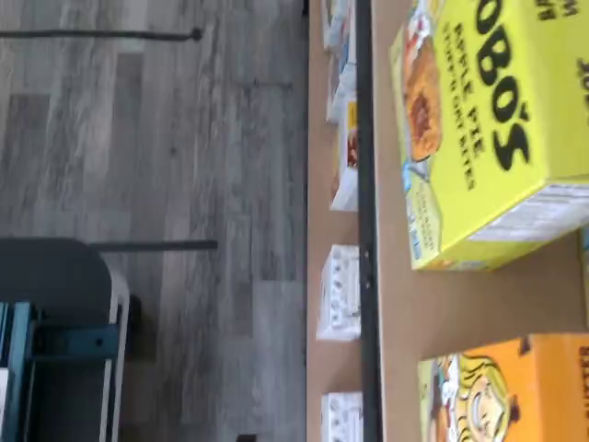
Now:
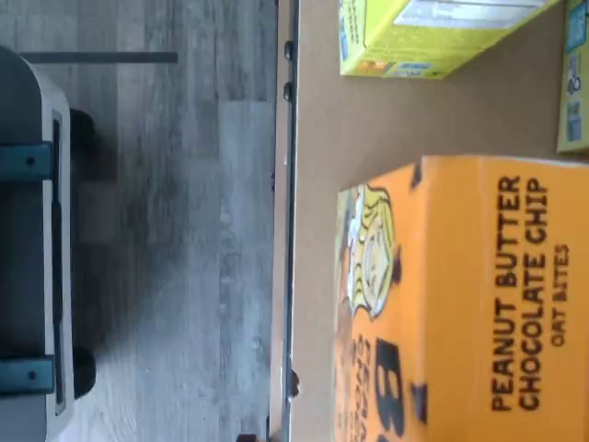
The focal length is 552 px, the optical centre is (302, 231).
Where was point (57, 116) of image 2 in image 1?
[121, 301]
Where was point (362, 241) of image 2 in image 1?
[464, 398]
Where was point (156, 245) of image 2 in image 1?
[189, 423]
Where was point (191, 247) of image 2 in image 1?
[224, 424]
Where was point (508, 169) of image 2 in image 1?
[584, 342]
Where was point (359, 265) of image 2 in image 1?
[463, 417]
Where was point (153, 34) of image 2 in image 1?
[197, 225]
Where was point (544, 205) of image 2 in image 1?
out of view
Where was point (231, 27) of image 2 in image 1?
[265, 219]
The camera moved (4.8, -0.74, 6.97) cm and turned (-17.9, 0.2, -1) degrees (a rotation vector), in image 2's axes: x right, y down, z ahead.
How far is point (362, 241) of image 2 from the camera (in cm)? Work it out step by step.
Match in image 1: (464, 398)
Lens distortion: small
With the camera's turn undone = (464, 398) rotated by (17.9, -0.2, 1) degrees = (454, 223)
Shift in x = 454 − 362 = 92 px
Pixels from centre = 454 − 302 = 152 px
Depth = (focal length × move right − pixels from centre × move ahead) / shift = (552 × 4.8 − 152 × 6.97) / 92 = (2649.6 − 1059.44) / 92 = 1590.16 / 92 = 17.3 cm
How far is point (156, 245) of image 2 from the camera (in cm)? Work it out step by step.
Match in image 1: (189, 423)
Lens distortion: small
With the camera's turn undone = (189, 423) rotated by (17.9, -0.2, 1) degrees = (192, 242)
Shift in x = 192 − 156 = 36 px
Pixels from centre = 192 − 302 = -110 px
Depth = (focal length × move right − pixels from centre × move ahead) / shift = (552 × 4.8 − (-110) × 6.97) / 36 = (2649.6 − (-766.7)) / 36 = 3416.3 / 36 = 94.9 cm
